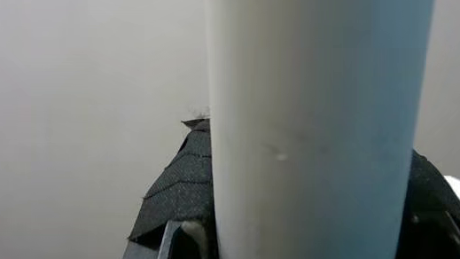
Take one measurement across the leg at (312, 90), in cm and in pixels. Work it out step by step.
Real size ≈ 3.7 cm
Endpoints: (209, 90), (420, 90)
Size in the image = 420 - 209 = 211 px
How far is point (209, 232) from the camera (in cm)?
6.3
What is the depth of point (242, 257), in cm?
6.1
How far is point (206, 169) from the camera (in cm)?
7.2
